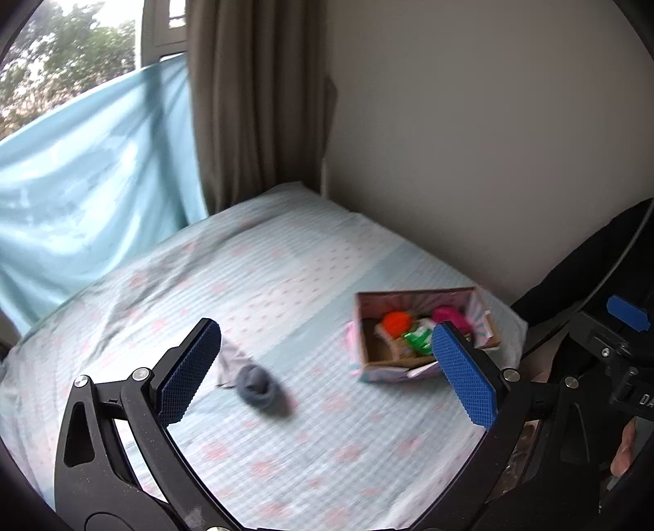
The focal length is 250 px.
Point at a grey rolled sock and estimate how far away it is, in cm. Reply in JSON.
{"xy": [256, 386], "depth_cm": 44.1}
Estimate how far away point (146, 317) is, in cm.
58.9
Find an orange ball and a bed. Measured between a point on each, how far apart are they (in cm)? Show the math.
Orange ball: pixel (395, 323), depth ≈ 56.2 cm
Bed: pixel (286, 449), depth ≈ 39.1 cm
Offset in the image plane ≈ 33.7 cm
Depth offset = 56.2 - 39.1 = 17.1 cm
Straight-line distance = sqrt(offset in the image plane^2 + depth offset^2) = sqrt(33.7^2 + 17.1^2) = 37.8 cm
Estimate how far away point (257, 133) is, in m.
0.820
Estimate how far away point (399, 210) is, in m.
0.900
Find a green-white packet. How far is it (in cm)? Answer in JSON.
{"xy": [419, 341], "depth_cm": 52.1}
